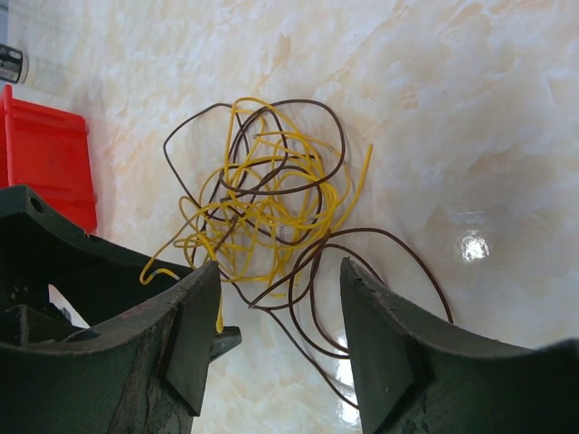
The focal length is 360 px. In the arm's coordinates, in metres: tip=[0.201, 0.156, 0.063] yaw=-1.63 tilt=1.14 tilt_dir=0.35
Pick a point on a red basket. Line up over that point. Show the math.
Red basket: pixel (42, 139)
Where the gripper would land: (347, 267)
Error right in the image ≈ -0.332 m
Error up in the image ≈ 0.128 m
Image right, in the arm's axes = (cos(yaw), sin(yaw)) = (cos(-1.63), sin(-1.63)) = (-0.059, -0.998)
Image up, in the arm's axes = (-sin(yaw), cos(yaw)) = (0.998, -0.059)
Move = error right × image right + error up × image up = -0.332 × (-0.059, -0.998) + 0.128 × (0.998, -0.059) = (0.147, 0.324) m
New position = tip + move = (0.201, 0.156) + (0.147, 0.324) = (0.348, 0.480) m
Length of the move = √(0.147² + 0.324²) = 0.356 m
Lined up before the move (within 0.02 m)? 0.356 ≥ 0.02, so no
